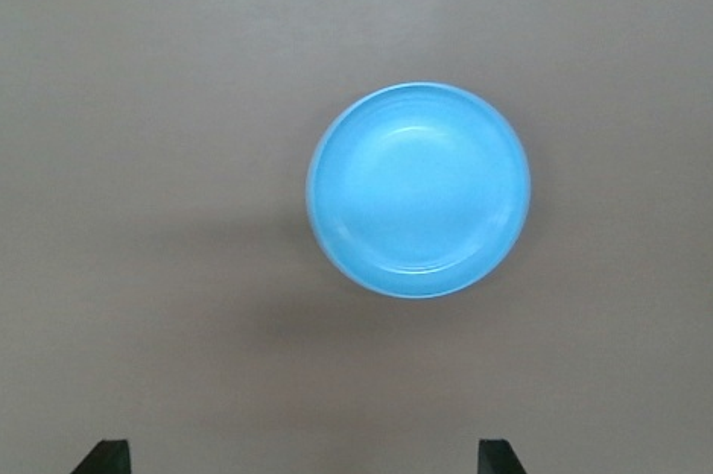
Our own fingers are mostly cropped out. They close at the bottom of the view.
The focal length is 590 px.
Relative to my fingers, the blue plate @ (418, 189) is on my right.
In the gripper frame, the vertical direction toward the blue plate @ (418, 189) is up.
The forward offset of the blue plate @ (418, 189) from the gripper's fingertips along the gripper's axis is 39.2 centimeters.
